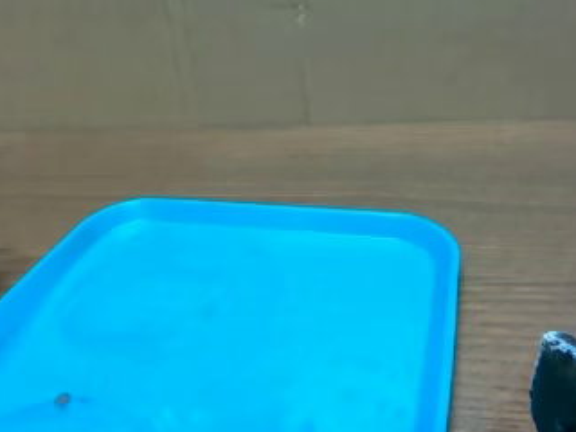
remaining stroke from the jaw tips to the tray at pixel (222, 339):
20.5 cm.
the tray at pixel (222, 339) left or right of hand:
Left.
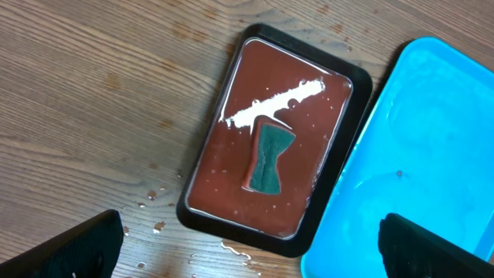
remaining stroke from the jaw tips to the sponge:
24.0 cm.
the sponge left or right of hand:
Right.
